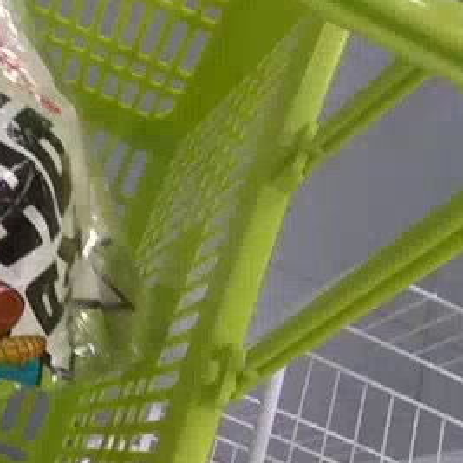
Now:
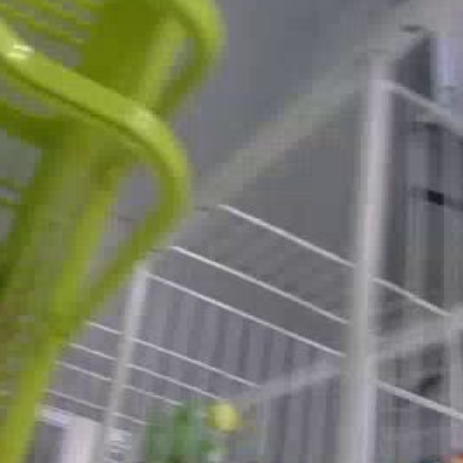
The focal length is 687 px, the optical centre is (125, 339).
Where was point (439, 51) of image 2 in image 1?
out of view
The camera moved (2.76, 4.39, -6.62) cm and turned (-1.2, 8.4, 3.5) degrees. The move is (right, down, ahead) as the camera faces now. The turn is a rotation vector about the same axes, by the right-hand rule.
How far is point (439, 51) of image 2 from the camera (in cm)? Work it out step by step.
Same point in image 1: out of view, so can't triangulate
Depth by eye: about 190.5 cm
